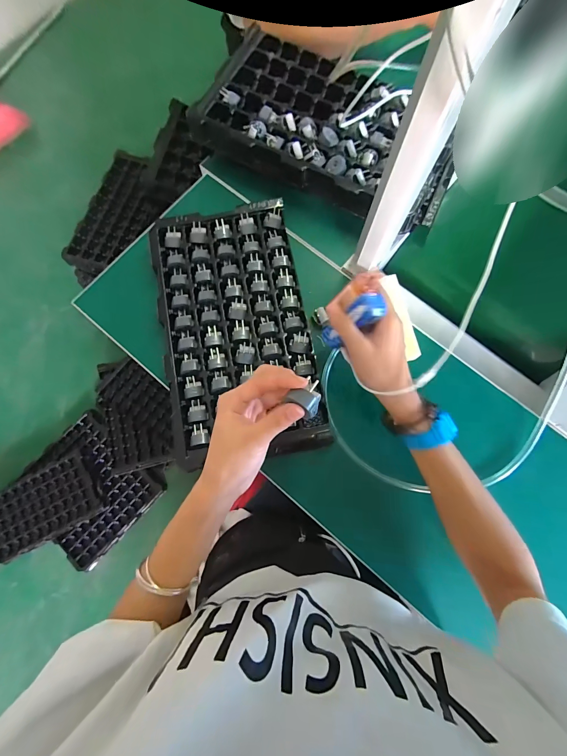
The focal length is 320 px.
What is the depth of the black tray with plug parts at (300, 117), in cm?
46.8
